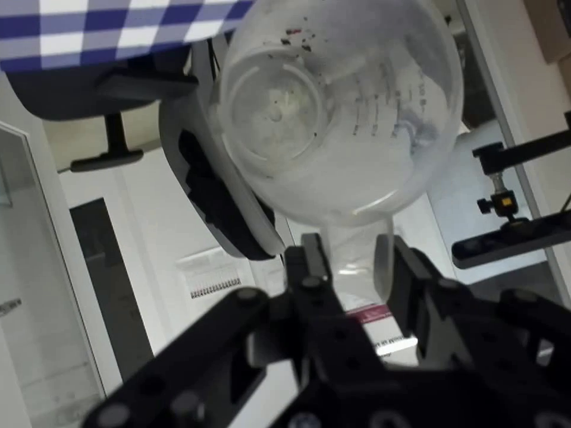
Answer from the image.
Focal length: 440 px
Estimate the distance from the camera to the spot at <52, 283>. Use m. Answer in JSON. Answer: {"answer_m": 1.64}
How far off is the spot at <17, 256> from the spot at <185, 356> in m? Answer in JSON. Answer: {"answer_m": 1.64}
If I'm looking through this camera, how far away is the spot at <388, 192> in m? Answer in JSON. Answer: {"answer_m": 0.18}
From the viewpoint of this shot, is the spot at <78, 267> under 1 meter away? Answer in JSON. Answer: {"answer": false}
Estimate depth: the spot at <185, 356>. Use m. Answer in JSON. Answer: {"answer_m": 0.10}
what depth is the spot at <17, 256> at
Use m. Answer in JSON. Answer: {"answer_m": 1.46}
Find the real distance, not the image one, between the spot at <388, 192> and the spot at <52, 283>. Use m. Answer in JSON. Answer: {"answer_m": 1.75}
Report the depth value at the spot at <172, 122>. Use m. Answer in JSON. Answer: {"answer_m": 1.23}
